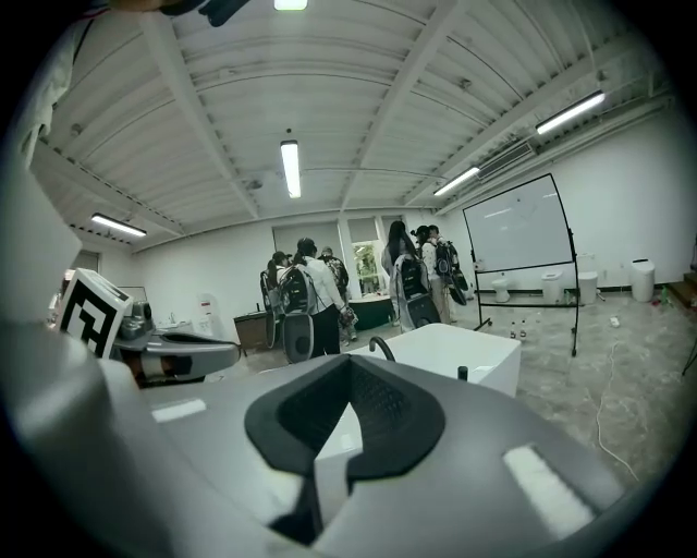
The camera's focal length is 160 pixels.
Let me know the depth of point (332,156).
Answer: 2.06 meters.
Find which of point (202,252) and point (237,160) lies farther from the camera.
Answer: Point (202,252).
Compute the depth of point (354,135) in camera coordinates.
Answer: 1.72 meters.
Which object, point (204,291) or point (215,204), has more distance to the camera?
Answer: Point (204,291).
Please give distance of point (215,204) from point (354,135).
Answer: 2.63 meters.
Is distance camera to point (496,284) smaller than 5.9 meters?
Answer: Yes.
Next, the distance between point (332,156) and point (496,284).
Answer: 3.89 meters.
